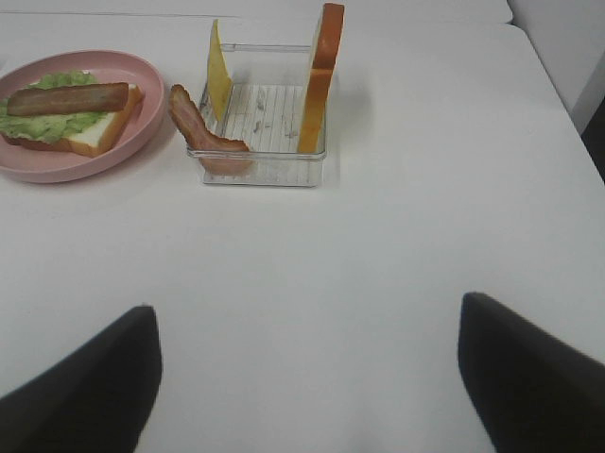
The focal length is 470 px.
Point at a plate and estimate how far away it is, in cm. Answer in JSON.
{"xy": [22, 164], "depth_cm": 49.0}
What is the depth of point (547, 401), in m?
0.083
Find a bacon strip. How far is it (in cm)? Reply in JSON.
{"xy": [97, 96], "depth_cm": 52.0}
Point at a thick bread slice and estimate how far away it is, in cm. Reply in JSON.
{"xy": [326, 41], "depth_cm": 42.4}
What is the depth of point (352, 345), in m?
0.367
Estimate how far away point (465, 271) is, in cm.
41.1
